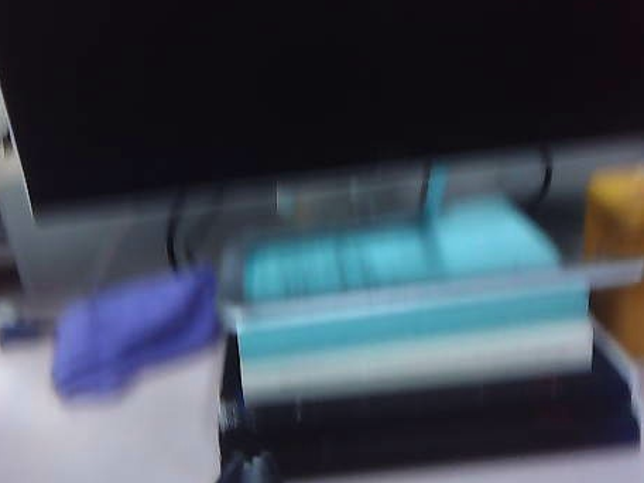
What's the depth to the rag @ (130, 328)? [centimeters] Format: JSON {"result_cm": 58.8}
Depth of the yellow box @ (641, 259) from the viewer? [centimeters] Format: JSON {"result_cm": 48.2}
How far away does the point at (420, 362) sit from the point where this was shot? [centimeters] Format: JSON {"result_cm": 46.0}
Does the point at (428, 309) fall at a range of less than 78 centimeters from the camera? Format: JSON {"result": true}
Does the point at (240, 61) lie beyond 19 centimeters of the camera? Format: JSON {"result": true}
